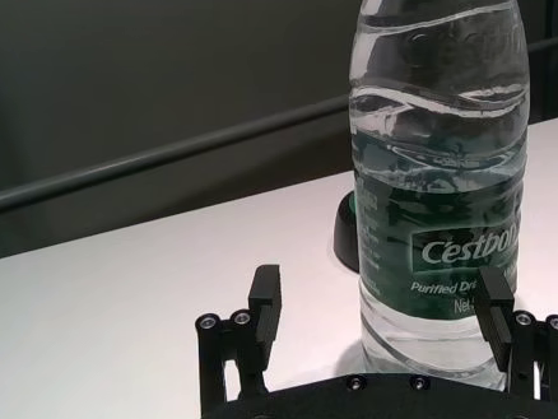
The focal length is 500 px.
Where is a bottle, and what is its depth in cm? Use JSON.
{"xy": [440, 69], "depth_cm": 15.4}
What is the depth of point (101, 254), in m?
0.36
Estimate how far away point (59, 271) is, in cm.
34.2
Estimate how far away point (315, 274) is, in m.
0.32
